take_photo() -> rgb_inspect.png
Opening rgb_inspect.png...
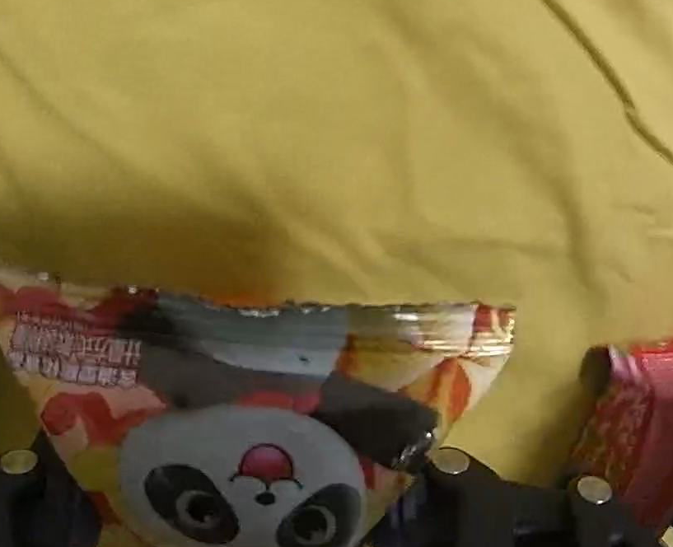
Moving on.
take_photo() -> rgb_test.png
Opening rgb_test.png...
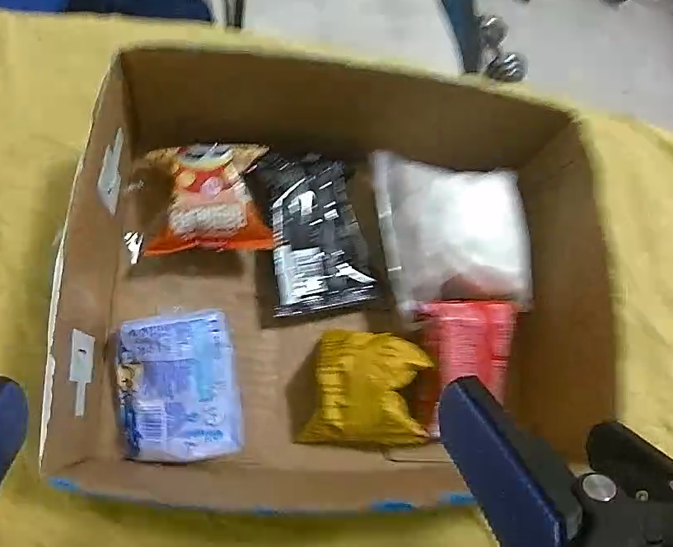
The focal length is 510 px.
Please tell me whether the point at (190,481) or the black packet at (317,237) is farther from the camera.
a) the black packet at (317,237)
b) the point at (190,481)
a) the black packet at (317,237)
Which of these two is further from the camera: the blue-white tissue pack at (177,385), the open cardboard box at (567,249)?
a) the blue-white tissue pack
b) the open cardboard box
b) the open cardboard box
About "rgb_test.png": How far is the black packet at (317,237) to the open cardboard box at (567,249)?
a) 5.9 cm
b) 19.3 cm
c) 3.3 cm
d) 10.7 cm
b) 19.3 cm
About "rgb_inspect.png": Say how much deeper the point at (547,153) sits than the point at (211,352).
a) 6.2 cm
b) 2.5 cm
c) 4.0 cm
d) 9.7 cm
a) 6.2 cm
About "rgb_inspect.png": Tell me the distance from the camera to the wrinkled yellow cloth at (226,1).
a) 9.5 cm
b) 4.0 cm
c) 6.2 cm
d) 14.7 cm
a) 9.5 cm
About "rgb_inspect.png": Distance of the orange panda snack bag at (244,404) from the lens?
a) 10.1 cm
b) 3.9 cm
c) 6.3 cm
c) 6.3 cm
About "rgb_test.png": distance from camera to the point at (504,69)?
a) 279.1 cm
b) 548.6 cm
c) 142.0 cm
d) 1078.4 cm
c) 142.0 cm
